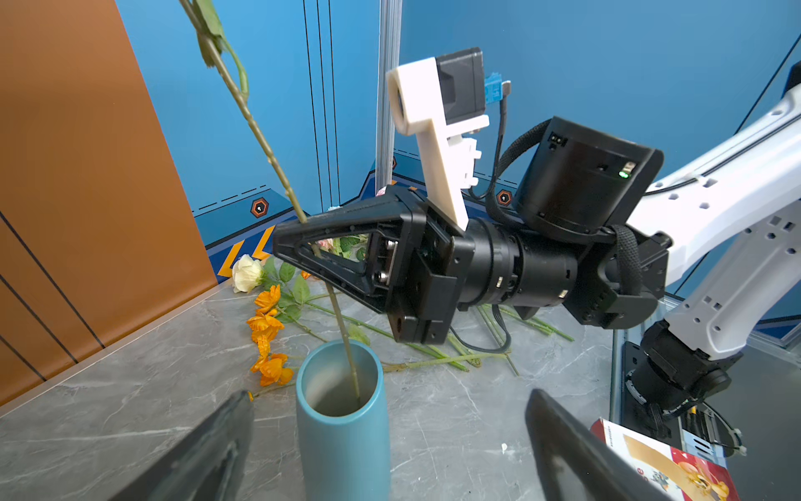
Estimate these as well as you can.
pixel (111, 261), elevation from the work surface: 12 centimetres
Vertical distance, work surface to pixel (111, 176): 24 centimetres
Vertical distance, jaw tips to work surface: 34 centimetres
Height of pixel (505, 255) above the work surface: 33 centimetres
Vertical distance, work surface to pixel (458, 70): 42 centimetres
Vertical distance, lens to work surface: 43 centimetres
